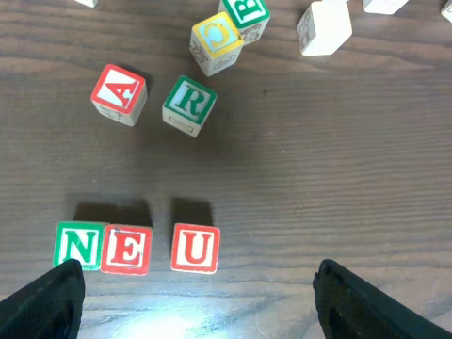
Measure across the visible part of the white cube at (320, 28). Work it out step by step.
True span ≈ 4.3 cm
Edge pixels: (297, 28), (351, 28)
Span in the image = 351 - 297 = 54 px
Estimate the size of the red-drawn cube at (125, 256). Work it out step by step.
True span ≈ 3.0 cm
Edge pixels: (124, 274), (129, 226)
Span in the image = √((129 - 124)² + (274 - 226)²) = 48 px
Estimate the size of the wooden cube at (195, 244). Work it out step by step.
True span ≈ 3.0 cm
Edge pixels: (193, 272), (198, 225)
Span in the image = √((198 - 193)² + (272 - 225)²) = 47 px
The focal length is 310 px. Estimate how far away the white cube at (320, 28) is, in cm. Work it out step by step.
Depth = focal length · true span / span in the image = 310 · 4.3 / 54 = 24.7 cm
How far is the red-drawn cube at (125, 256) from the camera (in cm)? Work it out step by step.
Depth = focal length · true span / span in the image = 310 · 3.0 / 48 = 19.4 cm
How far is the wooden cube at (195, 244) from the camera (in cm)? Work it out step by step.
Depth = focal length · true span / span in the image = 310 · 3.0 / 47 = 19.8 cm
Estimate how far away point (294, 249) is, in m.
0.238
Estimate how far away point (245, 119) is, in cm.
24.9
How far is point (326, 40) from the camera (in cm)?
24.1
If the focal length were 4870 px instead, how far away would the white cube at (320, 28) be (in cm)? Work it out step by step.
Depth = focal length · true span / span in the image = 4870 · 4.3 / 54 = 387.8 cm
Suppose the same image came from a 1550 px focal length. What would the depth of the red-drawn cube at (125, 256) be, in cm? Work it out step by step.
Depth = focal length · true span / span in the image = 1550 · 3.0 / 48 = 96.9 cm
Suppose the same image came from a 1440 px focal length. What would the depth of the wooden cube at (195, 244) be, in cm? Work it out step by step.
Depth = focal length · true span / span in the image = 1440 · 3.0 / 47 = 91.9 cm
